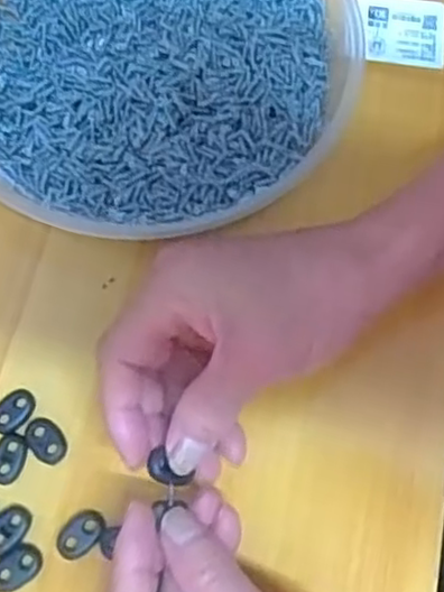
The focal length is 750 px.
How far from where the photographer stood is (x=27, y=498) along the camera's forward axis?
353mm

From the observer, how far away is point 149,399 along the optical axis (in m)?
0.331

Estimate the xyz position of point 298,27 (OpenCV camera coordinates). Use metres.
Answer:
(0.043, -0.149, 0.405)

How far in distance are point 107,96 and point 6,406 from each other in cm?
16.0

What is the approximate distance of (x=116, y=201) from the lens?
14.83 inches

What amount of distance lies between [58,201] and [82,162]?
2.3 centimetres

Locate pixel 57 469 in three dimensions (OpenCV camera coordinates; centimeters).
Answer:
(-7.5, 7.8, 35.7)

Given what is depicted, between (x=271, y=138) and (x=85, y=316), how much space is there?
0.133 metres

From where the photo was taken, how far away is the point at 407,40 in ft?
1.428

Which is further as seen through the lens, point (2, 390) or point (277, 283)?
point (2, 390)

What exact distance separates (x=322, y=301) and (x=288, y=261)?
0.021 meters

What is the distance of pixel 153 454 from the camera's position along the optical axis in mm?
323

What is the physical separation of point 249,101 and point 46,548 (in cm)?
23.6

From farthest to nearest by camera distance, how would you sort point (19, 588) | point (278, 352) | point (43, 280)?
point (43, 280) > point (19, 588) > point (278, 352)

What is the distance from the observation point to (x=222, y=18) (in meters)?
0.400

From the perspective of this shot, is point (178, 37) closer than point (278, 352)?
No

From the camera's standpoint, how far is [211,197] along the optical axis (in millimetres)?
381

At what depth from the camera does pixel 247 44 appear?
0.397m

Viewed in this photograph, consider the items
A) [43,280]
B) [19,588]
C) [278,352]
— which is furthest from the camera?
[43,280]

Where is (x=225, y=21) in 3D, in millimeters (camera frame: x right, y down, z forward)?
(2, -150, 400)

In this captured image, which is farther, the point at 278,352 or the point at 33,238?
the point at 33,238

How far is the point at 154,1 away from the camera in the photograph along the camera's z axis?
40.9 cm

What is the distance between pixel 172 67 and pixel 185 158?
5.2cm
